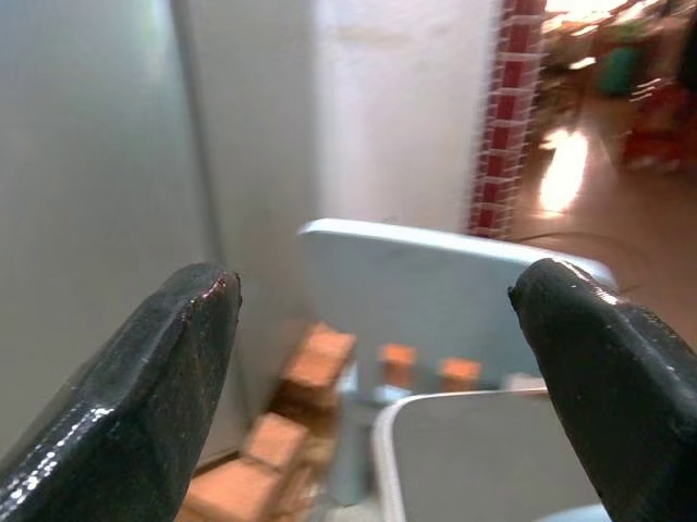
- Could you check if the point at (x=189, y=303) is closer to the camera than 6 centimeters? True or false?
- False
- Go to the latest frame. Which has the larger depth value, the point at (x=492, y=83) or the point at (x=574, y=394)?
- The point at (x=492, y=83)
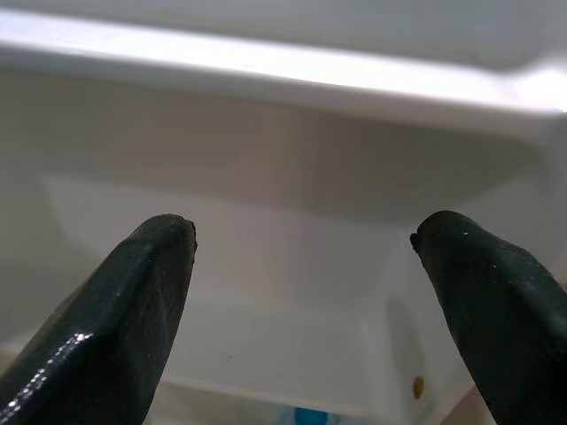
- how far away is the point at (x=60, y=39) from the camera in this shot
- About 10.2 centimeters
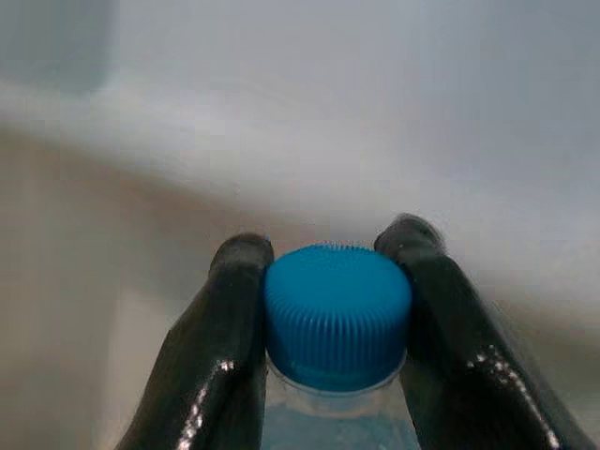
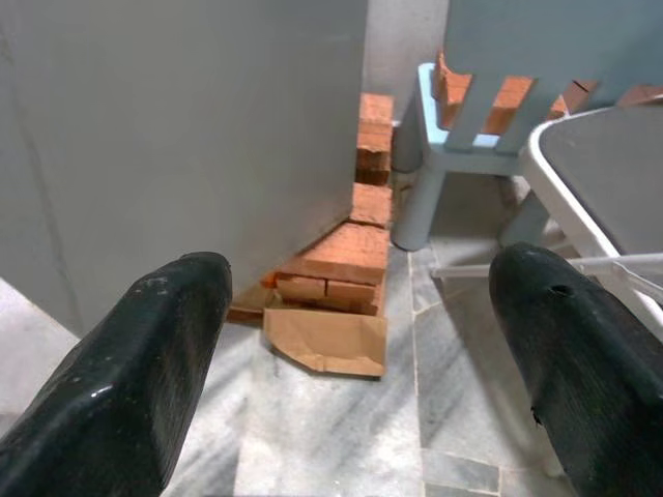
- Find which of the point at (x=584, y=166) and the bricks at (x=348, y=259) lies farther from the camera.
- The bricks at (x=348, y=259)
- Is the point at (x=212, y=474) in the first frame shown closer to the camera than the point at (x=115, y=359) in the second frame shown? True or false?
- False
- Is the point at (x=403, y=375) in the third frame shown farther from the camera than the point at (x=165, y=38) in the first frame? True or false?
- False
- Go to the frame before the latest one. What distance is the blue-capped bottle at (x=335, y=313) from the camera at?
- About 6.6 centimeters
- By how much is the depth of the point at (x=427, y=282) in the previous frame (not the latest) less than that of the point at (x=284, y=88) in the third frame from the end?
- 2.8 centimeters
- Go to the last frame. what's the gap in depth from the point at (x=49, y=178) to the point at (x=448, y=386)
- About 48.0 centimeters
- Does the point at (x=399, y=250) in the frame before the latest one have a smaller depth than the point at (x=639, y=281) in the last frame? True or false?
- True
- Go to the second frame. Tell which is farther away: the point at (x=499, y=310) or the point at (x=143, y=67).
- The point at (x=143, y=67)
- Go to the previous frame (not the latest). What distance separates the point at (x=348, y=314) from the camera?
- About 6.6 centimeters
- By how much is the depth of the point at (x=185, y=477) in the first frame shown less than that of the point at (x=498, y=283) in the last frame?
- 2.3 centimeters
